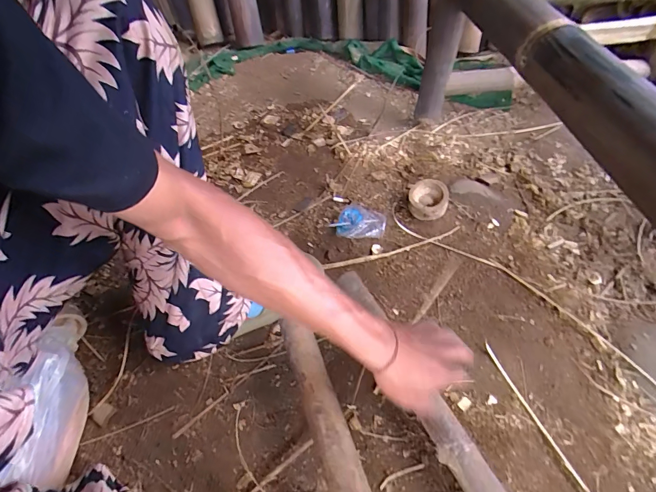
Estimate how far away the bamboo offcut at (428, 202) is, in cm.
73.8
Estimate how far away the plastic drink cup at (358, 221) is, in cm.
71.2
